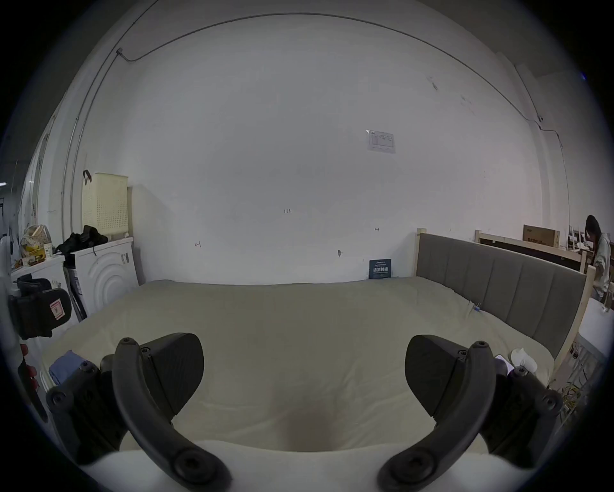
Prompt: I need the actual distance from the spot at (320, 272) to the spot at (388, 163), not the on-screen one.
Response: ~91.0 cm

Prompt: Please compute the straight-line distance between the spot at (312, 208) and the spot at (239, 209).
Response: ~48.3 cm

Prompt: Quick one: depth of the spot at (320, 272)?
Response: ~122.1 cm

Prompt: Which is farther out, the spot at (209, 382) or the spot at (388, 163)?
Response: the spot at (388, 163)

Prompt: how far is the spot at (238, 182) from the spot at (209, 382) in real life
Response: ~109.7 cm

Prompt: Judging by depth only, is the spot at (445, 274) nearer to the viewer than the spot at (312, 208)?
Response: yep

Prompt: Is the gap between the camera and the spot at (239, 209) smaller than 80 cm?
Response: nope

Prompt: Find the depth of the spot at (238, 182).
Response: ~109.3 cm

